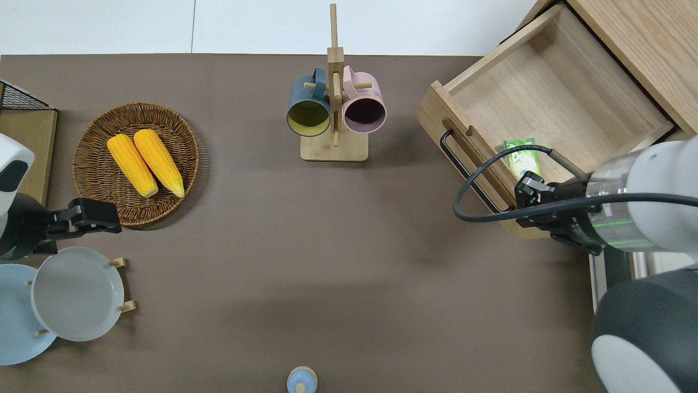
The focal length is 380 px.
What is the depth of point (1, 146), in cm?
34.2
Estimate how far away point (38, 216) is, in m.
0.40
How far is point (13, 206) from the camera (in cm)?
37.1
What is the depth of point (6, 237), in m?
0.36
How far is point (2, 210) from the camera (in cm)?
34.4
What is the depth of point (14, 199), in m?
0.38
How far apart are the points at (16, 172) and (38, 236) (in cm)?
8.5
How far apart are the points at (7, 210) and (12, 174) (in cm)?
4.6
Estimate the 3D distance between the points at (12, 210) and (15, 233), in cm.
2.3
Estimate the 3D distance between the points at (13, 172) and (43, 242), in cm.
11.5
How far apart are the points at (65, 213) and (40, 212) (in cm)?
2.6
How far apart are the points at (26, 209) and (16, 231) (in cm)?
2.6
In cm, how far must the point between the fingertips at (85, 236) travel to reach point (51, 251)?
4.4
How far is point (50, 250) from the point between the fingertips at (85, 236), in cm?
4.4
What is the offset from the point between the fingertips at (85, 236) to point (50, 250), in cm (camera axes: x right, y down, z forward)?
-3.8, 1.8, -1.4
